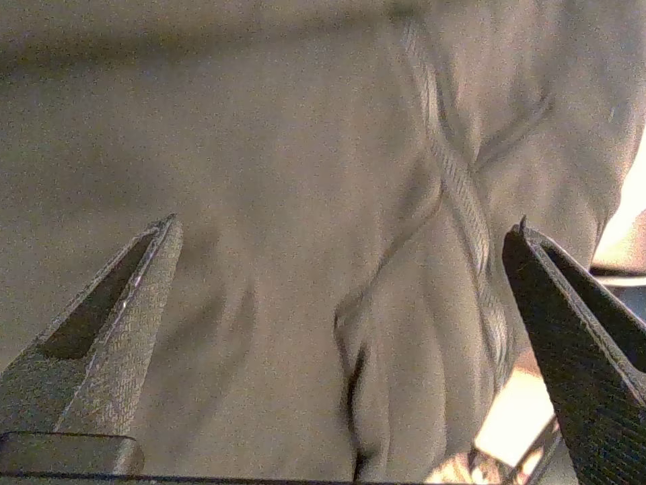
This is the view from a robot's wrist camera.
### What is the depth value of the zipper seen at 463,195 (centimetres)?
About 23.6 centimeters.

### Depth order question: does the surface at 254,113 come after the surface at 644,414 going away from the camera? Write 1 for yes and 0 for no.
1

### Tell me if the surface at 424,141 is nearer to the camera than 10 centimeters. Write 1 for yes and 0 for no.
0

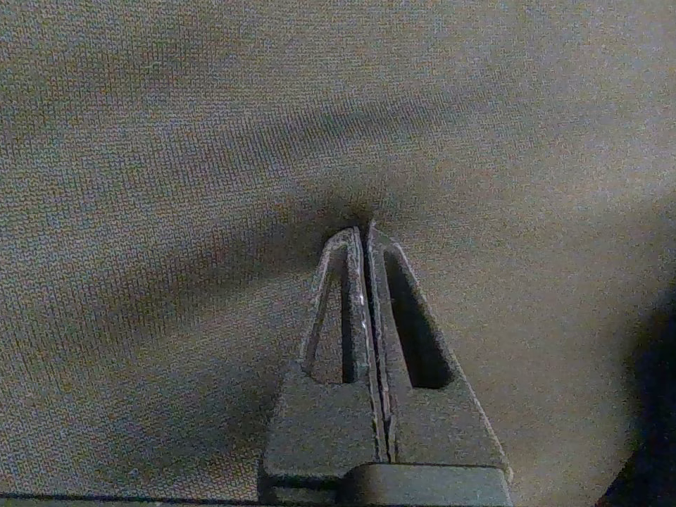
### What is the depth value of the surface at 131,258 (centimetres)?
About 11.0 centimeters.

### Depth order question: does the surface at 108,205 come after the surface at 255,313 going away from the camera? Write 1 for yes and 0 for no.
0

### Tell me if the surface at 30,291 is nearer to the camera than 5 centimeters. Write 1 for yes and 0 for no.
0

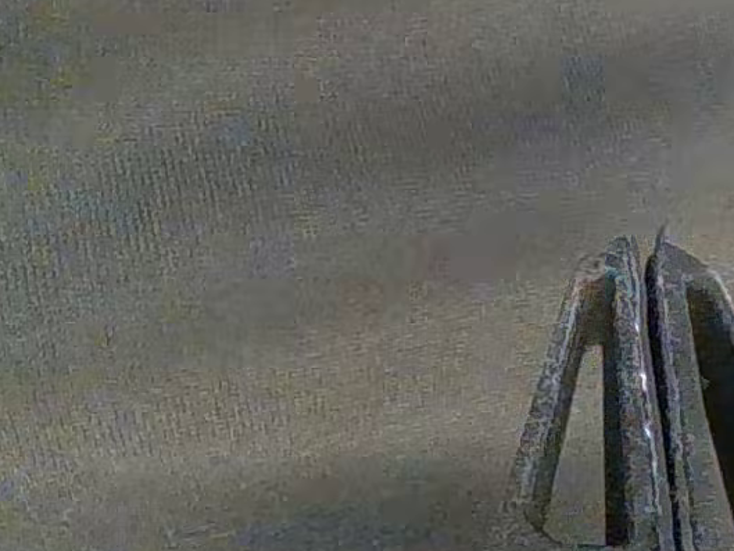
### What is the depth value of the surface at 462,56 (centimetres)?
About 14.1 centimeters.

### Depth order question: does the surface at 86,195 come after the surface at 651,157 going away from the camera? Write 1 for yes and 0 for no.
0

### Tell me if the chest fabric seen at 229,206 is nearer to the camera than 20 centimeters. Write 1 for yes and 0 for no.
1

